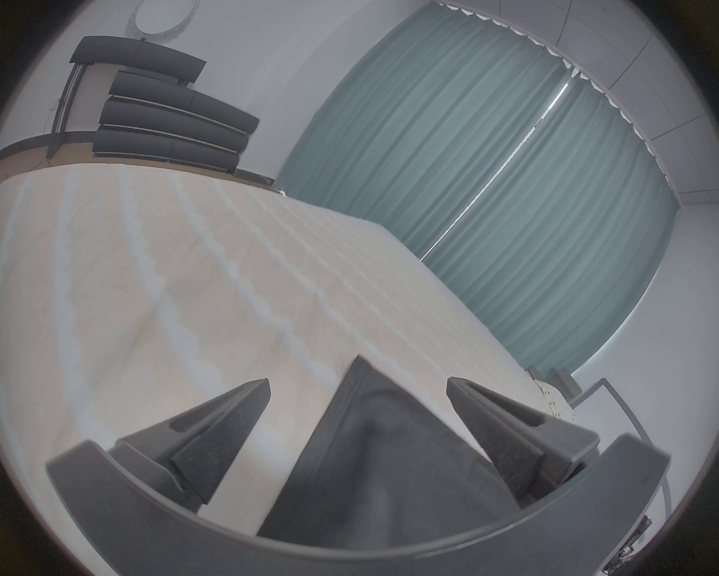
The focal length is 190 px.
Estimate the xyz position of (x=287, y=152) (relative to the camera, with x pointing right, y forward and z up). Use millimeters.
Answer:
(-710, 1600, 1324)

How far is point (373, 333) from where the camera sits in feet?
0.797

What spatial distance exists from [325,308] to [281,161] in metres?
2.044

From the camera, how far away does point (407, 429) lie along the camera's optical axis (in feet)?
0.474

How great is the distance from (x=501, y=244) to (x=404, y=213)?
75.4 centimetres

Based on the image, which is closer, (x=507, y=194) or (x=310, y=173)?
(x=507, y=194)

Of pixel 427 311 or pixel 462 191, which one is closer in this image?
pixel 427 311

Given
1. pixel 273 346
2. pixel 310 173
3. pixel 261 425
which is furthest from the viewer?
pixel 310 173

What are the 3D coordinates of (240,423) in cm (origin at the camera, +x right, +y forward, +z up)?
(-5.0, 6.3, -5.6)

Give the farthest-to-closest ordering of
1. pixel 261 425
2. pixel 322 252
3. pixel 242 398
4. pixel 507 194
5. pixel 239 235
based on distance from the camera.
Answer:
pixel 507 194
pixel 322 252
pixel 239 235
pixel 261 425
pixel 242 398

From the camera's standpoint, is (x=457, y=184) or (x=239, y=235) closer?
(x=239, y=235)

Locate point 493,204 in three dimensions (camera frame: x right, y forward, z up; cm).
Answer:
(93.9, 113.8, 59.1)

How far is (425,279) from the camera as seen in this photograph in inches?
30.25

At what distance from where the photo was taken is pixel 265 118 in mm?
1188

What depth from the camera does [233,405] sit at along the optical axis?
0.199ft

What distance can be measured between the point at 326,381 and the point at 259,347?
6.0 centimetres

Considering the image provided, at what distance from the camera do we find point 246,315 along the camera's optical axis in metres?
0.146

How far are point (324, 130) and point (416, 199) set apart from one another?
1.094 meters

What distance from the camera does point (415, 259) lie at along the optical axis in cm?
99.4

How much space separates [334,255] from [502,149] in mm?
1564

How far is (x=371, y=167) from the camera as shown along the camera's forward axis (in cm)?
141.5

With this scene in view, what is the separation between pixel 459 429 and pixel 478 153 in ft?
5.344

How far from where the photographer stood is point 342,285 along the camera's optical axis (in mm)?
287
